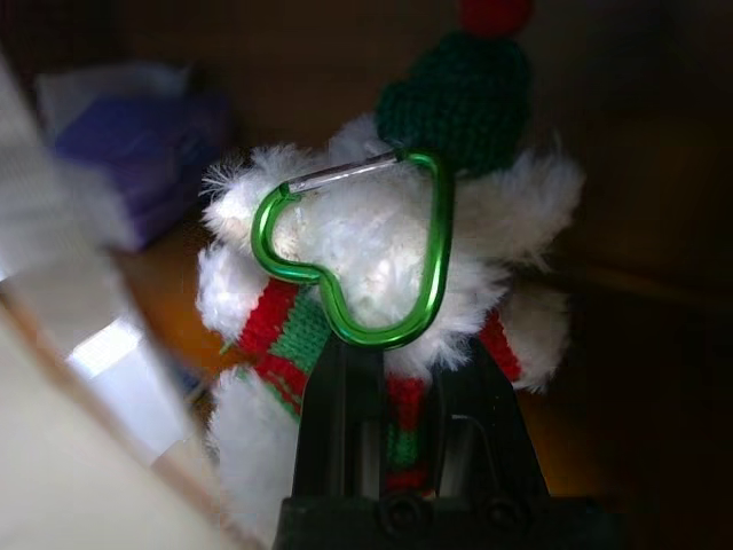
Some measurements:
Prompt: How far does the camera sit from the spot at (x=424, y=198)?
Response: Close to 8.7 centimetres.

Prompt: How far is it from the spot at (x=498, y=439) over to the spot at (x=231, y=402)?
Response: Estimated: 6.5 centimetres.

Prompt: Camera distance of the spot at (x=498, y=439)?
Response: About 7.3 centimetres.

Prompt: What's the distance to the spot at (x=384, y=312) from the camera position?
Response: Approximately 8.4 centimetres.

Prompt: Which is at a greater distance from the camera, the spot at (x=231, y=402) or the spot at (x=505, y=440)?
Response: My answer is the spot at (x=231, y=402).

Prompt: I want to know how far the spot at (x=345, y=235) is from the camera.
Response: Somewhere near 8.8 centimetres.

Prompt: Guess how far the spot at (x=349, y=178) is from the lens.
Response: 9.2 centimetres, roughly.

